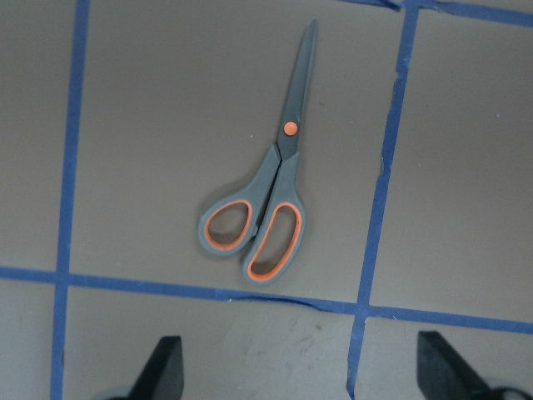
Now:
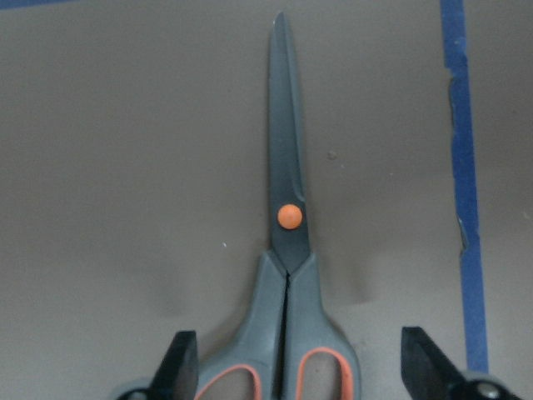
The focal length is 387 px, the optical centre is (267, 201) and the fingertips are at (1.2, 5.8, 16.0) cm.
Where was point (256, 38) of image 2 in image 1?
[297, 29]
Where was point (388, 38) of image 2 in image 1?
[368, 48]
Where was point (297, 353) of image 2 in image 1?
[276, 202]
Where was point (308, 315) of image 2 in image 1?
[287, 183]
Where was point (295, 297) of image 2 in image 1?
[282, 172]
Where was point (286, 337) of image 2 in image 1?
[272, 192]
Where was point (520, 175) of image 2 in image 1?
[422, 142]
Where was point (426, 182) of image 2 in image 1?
[369, 132]
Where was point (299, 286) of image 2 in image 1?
[286, 167]
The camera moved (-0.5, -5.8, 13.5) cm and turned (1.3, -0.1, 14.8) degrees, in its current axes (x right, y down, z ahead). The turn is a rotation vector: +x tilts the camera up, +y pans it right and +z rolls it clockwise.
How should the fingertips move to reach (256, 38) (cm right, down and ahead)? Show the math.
Same point in image 1: (297, 29)
Lens distortion: small
With the camera's turn undone = (297, 29) rotated by (-1.3, 0.1, -14.8) degrees = (254, 37)
Shift in x = 254 - 256 = -2 px, too small to triangulate
Depth by eye ≈ 16.1 cm
Right of the camera = (x - centre x) * depth / focal length = (256 - 267) * 16.1 / 387 = -0.5 cm
Down from the camera = (y - centre y) * depth / focal length = (38 - 201) * 16.1 / 387 = -6.8 cm
Offset = (right, down, depth) - fingertips = (-0.5, -6.8, 16.1) - (1.2, 5.8, 16.0) = (-1.7, -12.6, 0.1) cm
If I closed now, would that point be between the fingertips? no
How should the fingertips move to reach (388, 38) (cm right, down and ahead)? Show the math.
Same point in image 1: (368, 48)
Lens distortion: small
With the camera's turn undone = (368, 48) rotated by (-1.3, 0.1, -14.8) degrees = (327, 37)
Shift in x = 327 - 388 = -61 px
Pixels from centre = 327 - 267 = 60 px
Depth = (focal length * move right - pixels from centre * move ahead) / shift = (387 * (-0.5) - 60 * 13.5) / (-61) = (-193.5 - 810) / (-61) = -1003.5 / (-61) = 16.5 cm
Right of the camera = (x - centre x) * depth / focal length = (388 - 267) * 16.5 / 387 = 5.2 cm
Down from the camera = (y - centre y) * depth / focal length = (38 - 201) * 16.5 / 387 = -6.9 cm
Offset = (right, down, depth) - fingertips = (5.2, -6.9, 16.5) - (1.2, 5.8, 16.0) = (4.0, -12.7, 0.5) cm
If I closed now, would that point be between the fingertips? no
